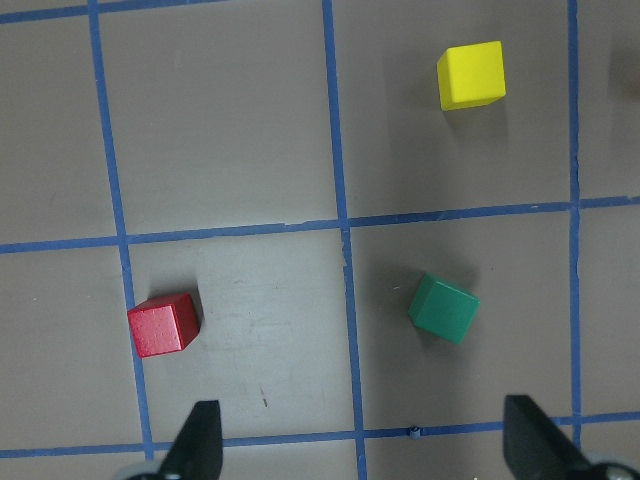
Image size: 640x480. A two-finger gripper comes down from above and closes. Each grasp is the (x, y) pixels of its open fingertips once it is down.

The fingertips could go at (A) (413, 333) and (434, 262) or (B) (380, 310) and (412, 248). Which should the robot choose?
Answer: A

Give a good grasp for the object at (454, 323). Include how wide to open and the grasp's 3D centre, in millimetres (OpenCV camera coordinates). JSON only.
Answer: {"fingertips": [[422, 334], [458, 273]], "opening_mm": 73, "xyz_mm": [122, 65, 481]}

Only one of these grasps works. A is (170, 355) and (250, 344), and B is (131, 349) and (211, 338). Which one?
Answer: B

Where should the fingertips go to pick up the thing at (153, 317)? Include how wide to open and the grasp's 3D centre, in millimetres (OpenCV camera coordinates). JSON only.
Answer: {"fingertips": [[155, 358], [166, 284]], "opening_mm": 81, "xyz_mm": [-169, 84, 485]}

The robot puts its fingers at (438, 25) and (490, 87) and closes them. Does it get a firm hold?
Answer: No

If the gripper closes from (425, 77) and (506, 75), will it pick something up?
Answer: Yes

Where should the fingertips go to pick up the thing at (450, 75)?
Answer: [[462, 120], [470, 37]]

